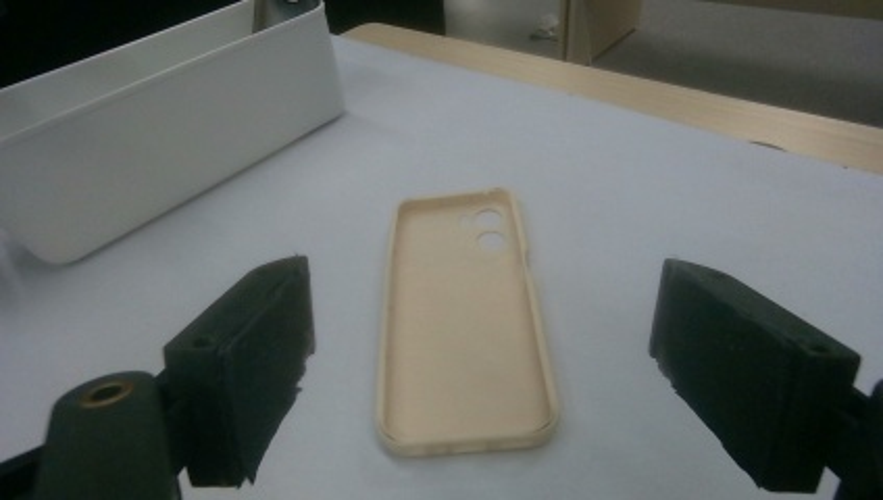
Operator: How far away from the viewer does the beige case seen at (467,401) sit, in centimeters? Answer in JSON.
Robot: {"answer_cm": 21.1}
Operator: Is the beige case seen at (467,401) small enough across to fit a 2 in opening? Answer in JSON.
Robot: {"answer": false}
